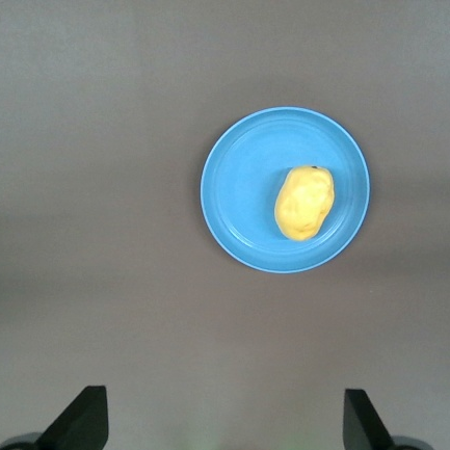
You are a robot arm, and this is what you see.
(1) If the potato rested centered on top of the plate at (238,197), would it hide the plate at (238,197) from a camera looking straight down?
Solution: no
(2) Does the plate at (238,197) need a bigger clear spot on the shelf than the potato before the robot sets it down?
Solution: yes
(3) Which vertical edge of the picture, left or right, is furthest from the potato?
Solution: left
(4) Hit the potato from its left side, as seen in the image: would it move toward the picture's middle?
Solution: no
